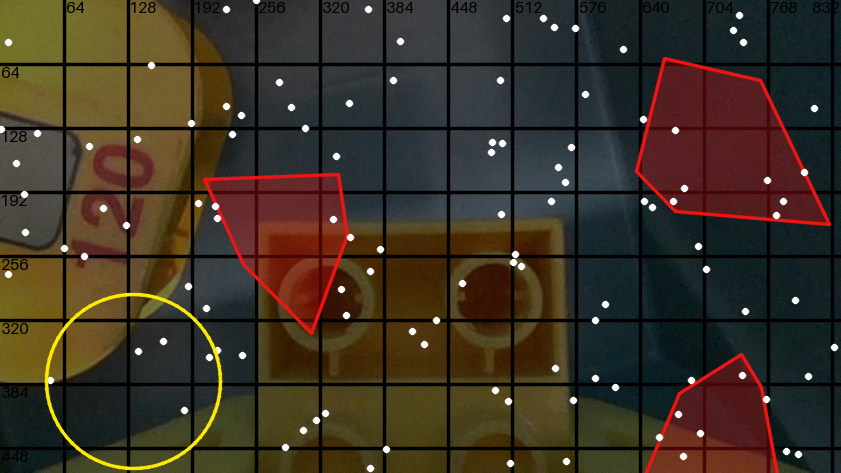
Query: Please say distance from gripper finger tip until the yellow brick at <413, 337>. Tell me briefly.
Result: My estimate: 19 millimeters.
